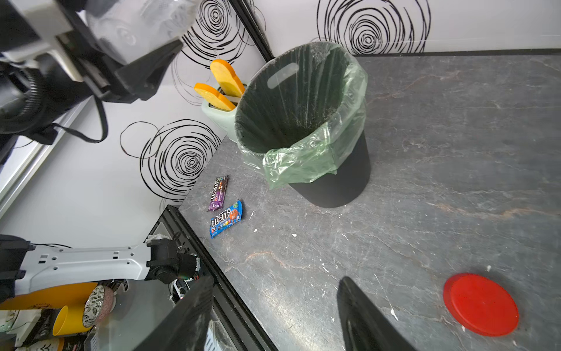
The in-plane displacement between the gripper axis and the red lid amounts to 27 centimetres right and 17 centimetres down.
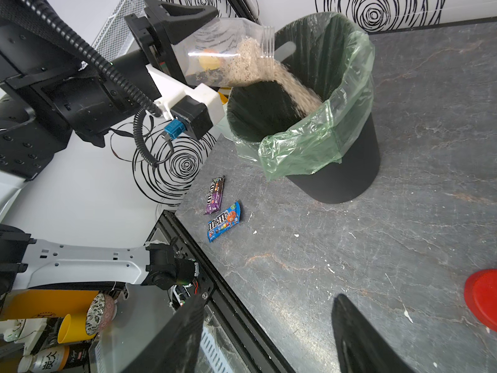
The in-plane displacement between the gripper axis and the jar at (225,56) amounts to 6 centimetres left and 11 centimetres up.
